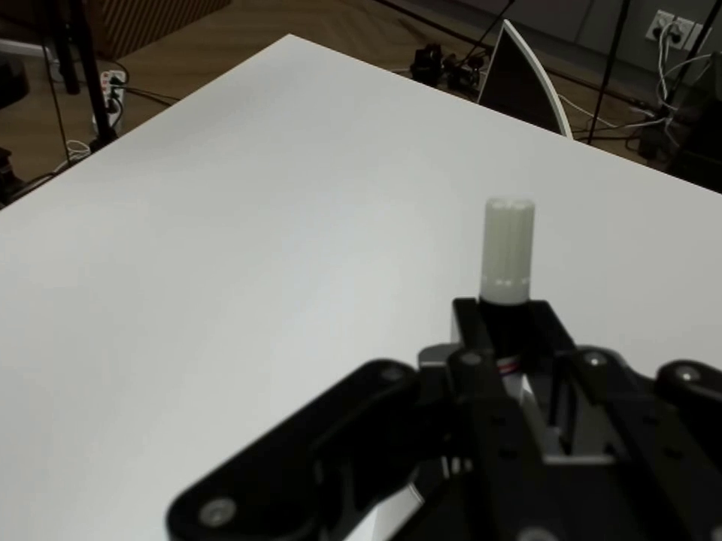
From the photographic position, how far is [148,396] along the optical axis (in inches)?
15.22

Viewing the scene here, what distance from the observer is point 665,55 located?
239.0 cm

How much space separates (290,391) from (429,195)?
0.911ft

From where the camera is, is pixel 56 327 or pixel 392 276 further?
pixel 392 276

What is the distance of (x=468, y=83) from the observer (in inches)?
90.78

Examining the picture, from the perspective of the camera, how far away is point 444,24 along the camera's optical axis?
2.693 metres

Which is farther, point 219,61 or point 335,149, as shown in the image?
point 219,61

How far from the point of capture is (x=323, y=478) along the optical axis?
9.5 centimetres

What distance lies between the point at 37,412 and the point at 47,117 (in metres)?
1.704

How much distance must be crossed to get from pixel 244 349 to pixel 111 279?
12.3 cm

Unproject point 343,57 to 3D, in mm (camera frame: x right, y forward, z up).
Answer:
(-24, 780, 299)

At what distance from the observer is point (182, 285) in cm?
45.8

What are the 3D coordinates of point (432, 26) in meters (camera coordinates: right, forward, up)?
(0.352, 2.700, 1.201)

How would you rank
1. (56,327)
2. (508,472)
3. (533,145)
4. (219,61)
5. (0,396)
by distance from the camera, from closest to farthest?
1. (508,472)
2. (0,396)
3. (56,327)
4. (533,145)
5. (219,61)

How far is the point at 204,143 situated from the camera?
59.2 cm

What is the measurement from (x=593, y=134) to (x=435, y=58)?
0.729 metres

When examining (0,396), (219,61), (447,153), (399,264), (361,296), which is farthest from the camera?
(219,61)

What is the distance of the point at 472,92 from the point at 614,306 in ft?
6.411

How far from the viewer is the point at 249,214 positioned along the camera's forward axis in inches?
20.69

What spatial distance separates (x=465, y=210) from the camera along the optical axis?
1.902ft

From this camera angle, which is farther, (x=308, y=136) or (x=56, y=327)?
(x=308, y=136)

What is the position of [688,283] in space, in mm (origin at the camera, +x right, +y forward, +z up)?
(339, 547, -14)

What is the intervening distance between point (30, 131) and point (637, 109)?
237.1cm
